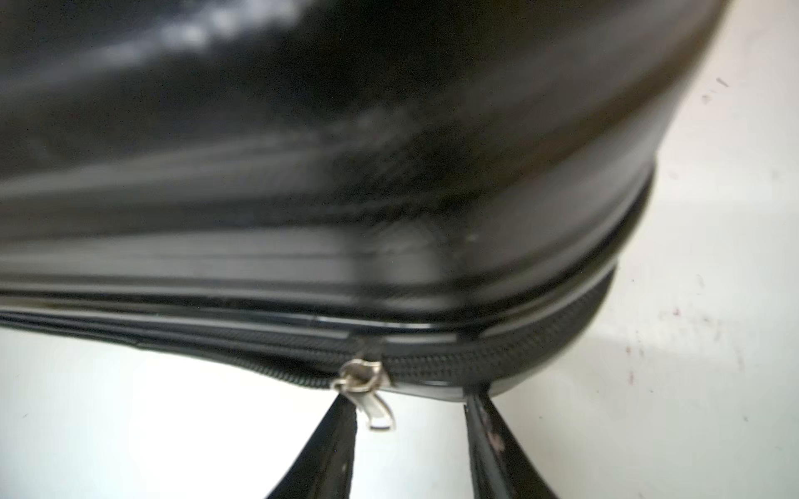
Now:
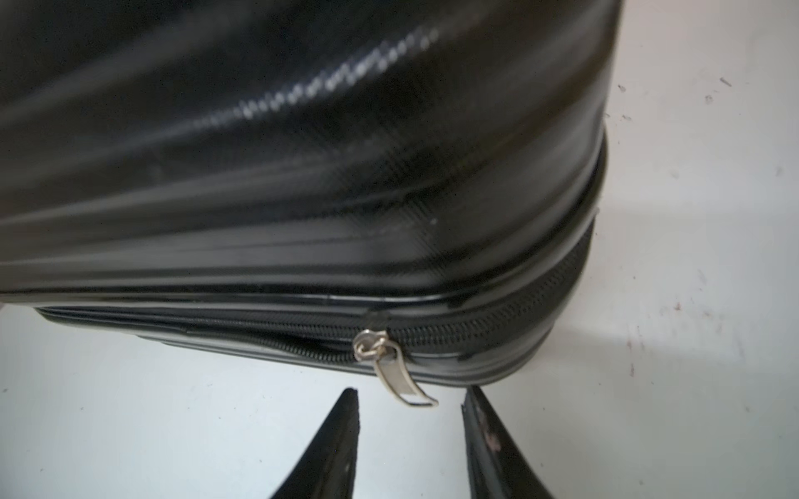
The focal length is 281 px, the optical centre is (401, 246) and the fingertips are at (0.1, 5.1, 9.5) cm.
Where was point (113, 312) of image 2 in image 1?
[46, 317]
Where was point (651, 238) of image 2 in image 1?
[650, 240]
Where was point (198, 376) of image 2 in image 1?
[158, 381]
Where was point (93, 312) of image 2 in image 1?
[22, 315]
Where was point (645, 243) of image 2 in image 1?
[644, 245]
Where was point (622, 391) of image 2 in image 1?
[621, 398]
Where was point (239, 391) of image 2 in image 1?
[206, 398]
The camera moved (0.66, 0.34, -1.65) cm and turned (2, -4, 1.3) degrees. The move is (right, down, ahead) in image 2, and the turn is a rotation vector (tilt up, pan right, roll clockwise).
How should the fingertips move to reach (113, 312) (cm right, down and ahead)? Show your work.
In image 1: (46, 317)
Lens distortion: small
Corrected for the turn = (46, 317) rotated by (-2, 4, -1.3) degrees = (92, 329)
Disparity in x = 92 - 113 = -21 px
Pixels from centre = 92 - 401 = -309 px
Depth = (focal length * move right - pixels from centre * move ahead) / disparity = (281 * 0.66 - (-309) * (-1.65)) / (-21) = (185.46 - 509.85) / (-21) = -324.39 / (-21) = 15.4 cm
Right of the camera: about -15.9 cm
Down from the camera: about 3.4 cm
Offset = (right, down, depth) - fingertips = (-15.9, 3.4, 15.4) - (0.1, 5.1, 9.5) = (-16.0, -1.7, 5.9) cm
Between the fingers? no
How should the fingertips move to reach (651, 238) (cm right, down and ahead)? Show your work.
In image 1: (650, 240)
Lens distortion: small
Corrected for the turn = (650, 240) rotated by (-2, 4, -1.3) degrees = (687, 243)
Disparity in x = 687 - 651 = 36 px
Pixels from centre = 687 - 401 = 286 px
Depth = (focal length * move right - pixels from centre * move ahead) / disparity = (281 * 0.66 - 286 * (-1.65)) / 36 = (185.46 - (-471.9)) / 36 = 657.36 / 36 = 18.3 cm
Right of the camera = (x - centre x) * depth / focal length = (651 - 401) * 18.3 / 281 = 16.3 cm
Down from the camera = (y - centre y) * depth / focal length = (238 - 246) * 18.3 / 281 = -0.5 cm
Offset = (right, down, depth) - fingertips = (16.3, -0.5, 18.3) - (0.1, 5.1, 9.5) = (16.2, -5.6, 8.8) cm
Between the fingers? no
